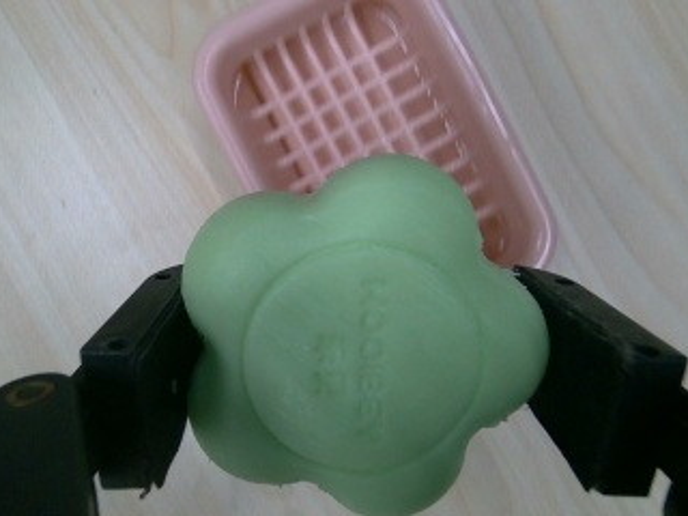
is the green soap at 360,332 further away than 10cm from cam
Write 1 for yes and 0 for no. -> 0
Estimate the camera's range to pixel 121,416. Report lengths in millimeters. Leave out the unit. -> 65
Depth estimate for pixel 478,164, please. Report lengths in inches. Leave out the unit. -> 6.6
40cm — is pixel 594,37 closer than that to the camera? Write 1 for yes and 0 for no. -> 1
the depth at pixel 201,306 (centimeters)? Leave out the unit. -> 7.2
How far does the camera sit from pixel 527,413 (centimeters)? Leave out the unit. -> 18.9
